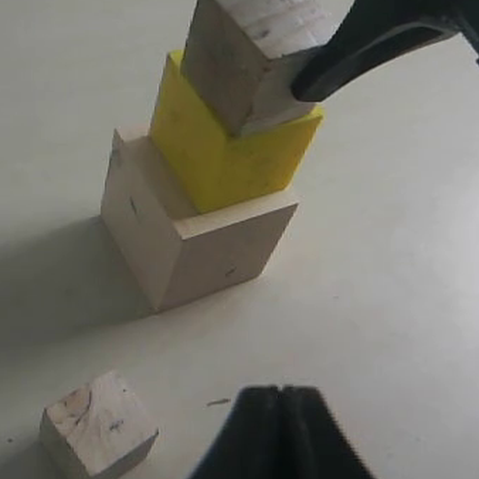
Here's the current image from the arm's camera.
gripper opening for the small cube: 5.0 centimeters
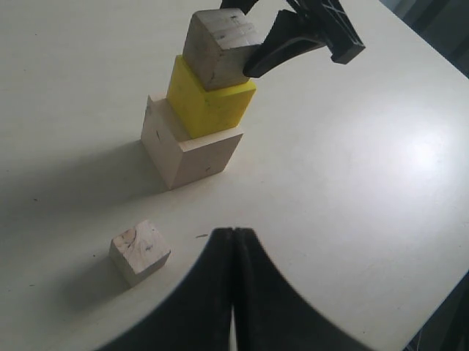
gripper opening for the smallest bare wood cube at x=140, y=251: 5.0 centimeters
